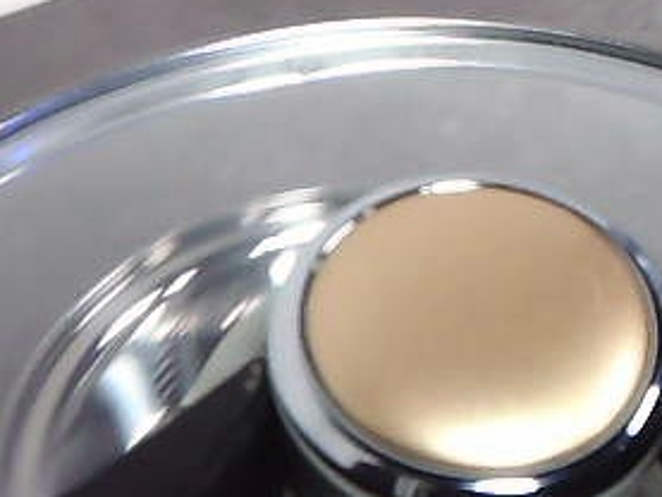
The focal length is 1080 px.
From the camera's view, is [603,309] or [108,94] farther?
[108,94]

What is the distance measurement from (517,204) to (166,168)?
0.098m

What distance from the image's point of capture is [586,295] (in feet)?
0.352

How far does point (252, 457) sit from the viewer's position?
11.2cm

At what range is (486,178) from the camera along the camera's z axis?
12.0cm

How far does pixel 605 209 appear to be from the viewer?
0.192m

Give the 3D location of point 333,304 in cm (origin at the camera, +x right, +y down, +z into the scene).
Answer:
(0.0, 0.6, 10.9)

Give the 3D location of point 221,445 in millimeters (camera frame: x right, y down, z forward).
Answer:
(-10, 18, 107)

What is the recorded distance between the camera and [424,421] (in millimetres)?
100

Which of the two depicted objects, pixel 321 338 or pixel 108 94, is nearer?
pixel 321 338

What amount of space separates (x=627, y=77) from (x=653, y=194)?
26 millimetres

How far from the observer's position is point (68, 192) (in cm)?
19.8

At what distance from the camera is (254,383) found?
12.0 centimetres

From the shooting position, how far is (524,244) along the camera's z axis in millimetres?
112

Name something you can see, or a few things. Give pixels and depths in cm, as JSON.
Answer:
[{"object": "lid", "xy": [481, 304], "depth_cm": 10.8}]

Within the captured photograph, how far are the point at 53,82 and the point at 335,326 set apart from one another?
27.50 inches

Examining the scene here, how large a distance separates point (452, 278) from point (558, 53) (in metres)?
0.111
